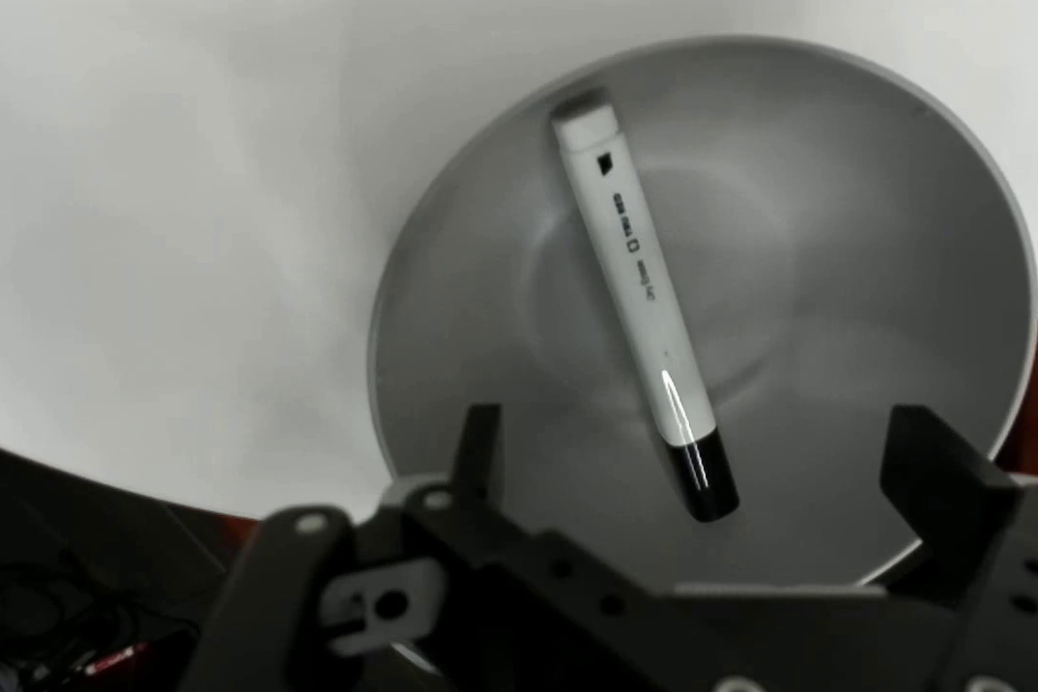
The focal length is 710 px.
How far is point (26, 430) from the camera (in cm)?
24.3
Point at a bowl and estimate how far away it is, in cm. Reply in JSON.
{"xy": [838, 216], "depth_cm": 21.4}
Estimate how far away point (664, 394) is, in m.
0.203
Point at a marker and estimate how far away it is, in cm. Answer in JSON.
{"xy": [597, 162], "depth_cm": 16.6}
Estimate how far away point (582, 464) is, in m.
0.235
